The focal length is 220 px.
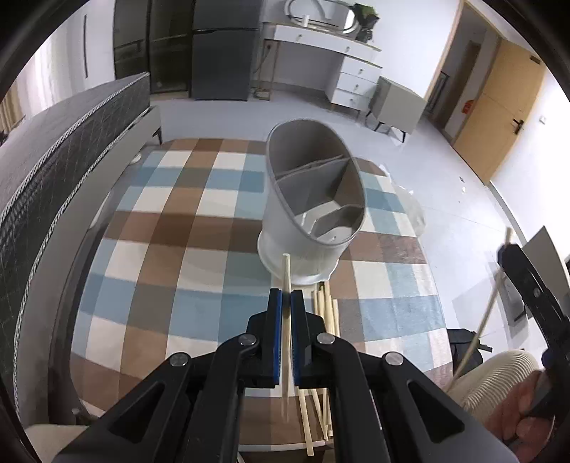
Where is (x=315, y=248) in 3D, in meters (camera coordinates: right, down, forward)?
(0.030, 0.006, 0.210)

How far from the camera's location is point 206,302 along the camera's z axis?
0.256 m

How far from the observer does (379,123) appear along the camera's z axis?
5.025 feet

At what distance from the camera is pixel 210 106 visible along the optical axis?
1.372 m

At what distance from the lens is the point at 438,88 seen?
249.6 cm

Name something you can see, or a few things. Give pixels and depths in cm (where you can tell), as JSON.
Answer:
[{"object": "dark quilted mattress", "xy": [53, 149]}, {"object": "pale wooden chopstick", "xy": [286, 274]}, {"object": "checked tablecloth", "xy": [178, 256], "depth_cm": 28.4}, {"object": "grey oval utensil holder", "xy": [314, 203], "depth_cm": 25.4}]

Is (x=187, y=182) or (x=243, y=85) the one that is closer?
(x=187, y=182)

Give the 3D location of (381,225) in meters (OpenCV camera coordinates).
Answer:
(0.185, -0.033, 0.390)

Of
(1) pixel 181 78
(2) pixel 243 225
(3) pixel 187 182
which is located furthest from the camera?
(1) pixel 181 78

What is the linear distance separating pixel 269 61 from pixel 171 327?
2187mm

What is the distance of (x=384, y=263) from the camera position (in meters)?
0.339

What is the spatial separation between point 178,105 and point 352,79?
1.420m

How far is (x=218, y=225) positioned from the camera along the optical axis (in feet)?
1.072

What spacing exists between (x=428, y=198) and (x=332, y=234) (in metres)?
1.267

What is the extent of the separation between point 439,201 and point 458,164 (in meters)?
1.272

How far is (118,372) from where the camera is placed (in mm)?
174

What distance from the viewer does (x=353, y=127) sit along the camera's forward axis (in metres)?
1.526

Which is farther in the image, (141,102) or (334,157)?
(141,102)
